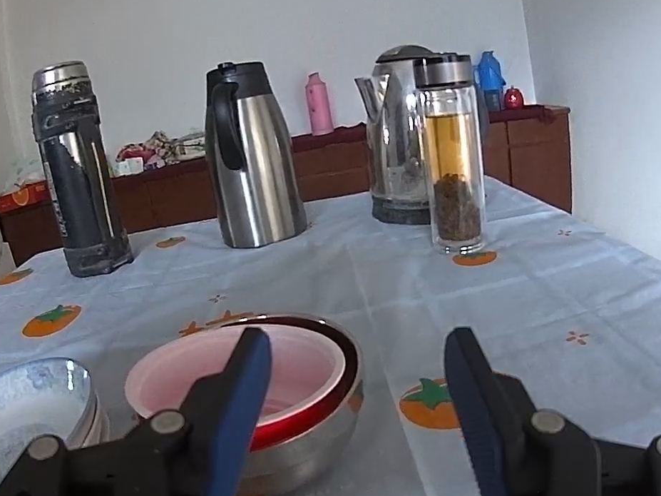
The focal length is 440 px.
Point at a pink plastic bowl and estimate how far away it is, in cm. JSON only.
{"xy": [309, 362], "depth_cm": 24.0}
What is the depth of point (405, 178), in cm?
61.2
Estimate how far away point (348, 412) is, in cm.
19.3
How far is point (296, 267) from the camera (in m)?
0.513
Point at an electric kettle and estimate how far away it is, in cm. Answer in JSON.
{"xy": [245, 130], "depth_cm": 56.1}
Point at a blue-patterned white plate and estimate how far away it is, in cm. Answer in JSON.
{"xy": [55, 382], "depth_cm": 25.2}
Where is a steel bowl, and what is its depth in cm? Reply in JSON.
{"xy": [285, 465], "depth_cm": 17.2}
